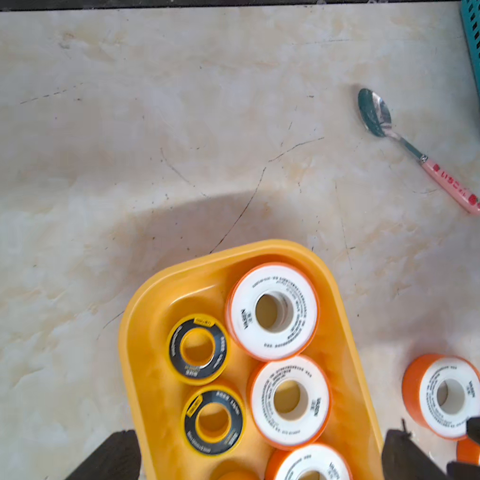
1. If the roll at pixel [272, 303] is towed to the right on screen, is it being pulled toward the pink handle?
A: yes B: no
A
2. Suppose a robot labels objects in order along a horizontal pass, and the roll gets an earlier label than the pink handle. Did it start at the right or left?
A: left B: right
A
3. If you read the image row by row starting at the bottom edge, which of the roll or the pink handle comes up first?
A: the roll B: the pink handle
A
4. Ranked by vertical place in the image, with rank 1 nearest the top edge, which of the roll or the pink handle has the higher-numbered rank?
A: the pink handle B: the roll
B
